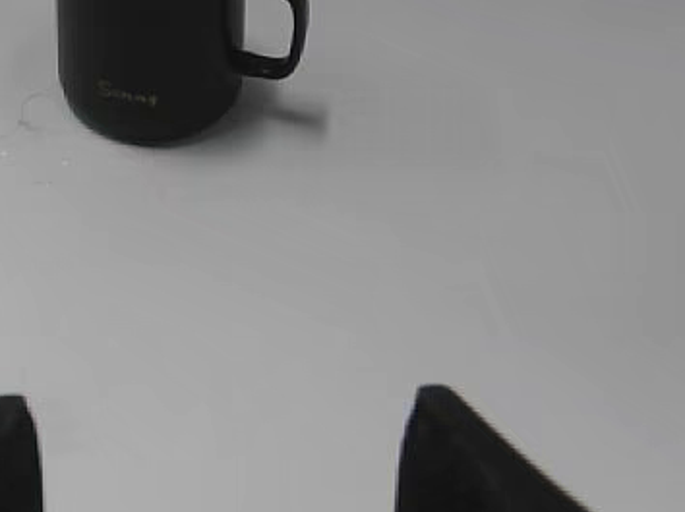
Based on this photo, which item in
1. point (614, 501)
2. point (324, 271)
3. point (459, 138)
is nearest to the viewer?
point (614, 501)

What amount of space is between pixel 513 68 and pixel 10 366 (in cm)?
30.4

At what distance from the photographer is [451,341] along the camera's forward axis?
399 mm

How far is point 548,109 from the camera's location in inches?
19.63

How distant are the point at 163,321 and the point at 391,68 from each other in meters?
0.200

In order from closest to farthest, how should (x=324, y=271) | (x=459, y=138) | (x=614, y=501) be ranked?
1. (x=614, y=501)
2. (x=324, y=271)
3. (x=459, y=138)

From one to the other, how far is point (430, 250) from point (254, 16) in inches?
7.07

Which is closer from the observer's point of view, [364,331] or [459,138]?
[364,331]

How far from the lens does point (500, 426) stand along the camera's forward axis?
14.84 inches

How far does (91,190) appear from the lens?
1.384 feet

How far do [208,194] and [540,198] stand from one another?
156 mm

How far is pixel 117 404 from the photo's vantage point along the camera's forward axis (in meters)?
0.356

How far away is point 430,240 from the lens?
432mm

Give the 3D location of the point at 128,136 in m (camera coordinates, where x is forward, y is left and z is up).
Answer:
(0.439, 0.100, 0.057)

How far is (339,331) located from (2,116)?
0.195m

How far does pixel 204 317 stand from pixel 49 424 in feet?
0.252

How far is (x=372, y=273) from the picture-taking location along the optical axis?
0.415 m

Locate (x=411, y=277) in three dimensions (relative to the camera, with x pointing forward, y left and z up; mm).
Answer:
(417, -29, -9)

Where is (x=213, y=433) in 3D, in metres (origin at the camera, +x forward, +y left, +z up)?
(0.355, 0.048, -0.067)

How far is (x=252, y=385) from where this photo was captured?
37.1 cm

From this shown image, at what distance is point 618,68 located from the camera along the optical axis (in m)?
0.526

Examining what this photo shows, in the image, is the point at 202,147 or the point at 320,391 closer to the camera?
the point at 320,391
